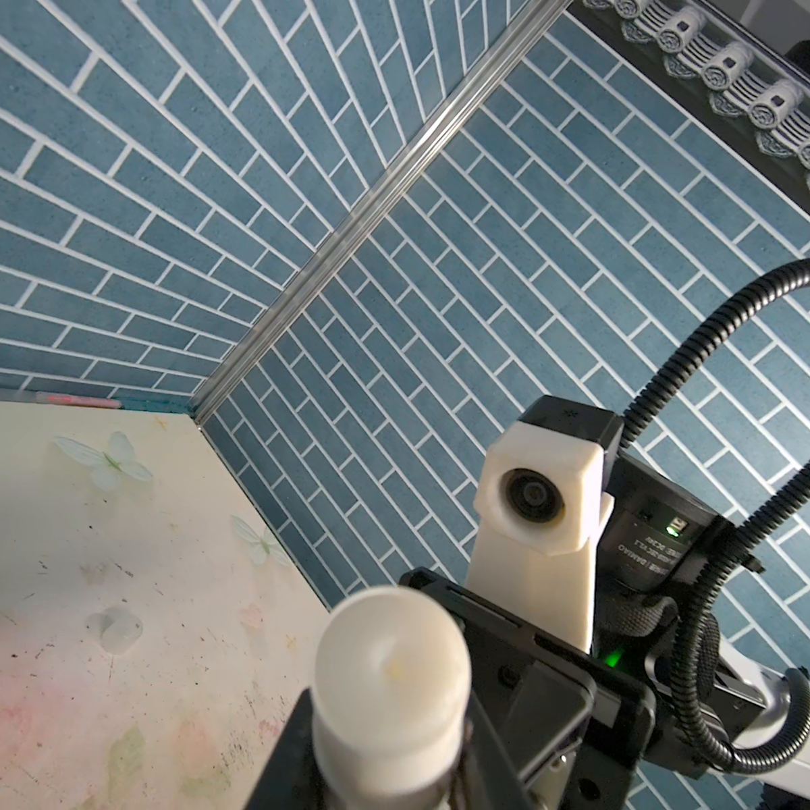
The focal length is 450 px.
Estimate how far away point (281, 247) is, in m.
0.680
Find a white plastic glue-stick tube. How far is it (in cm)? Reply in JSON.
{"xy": [393, 665], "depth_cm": 6.6}
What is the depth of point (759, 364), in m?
0.597
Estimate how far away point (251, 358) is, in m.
0.802
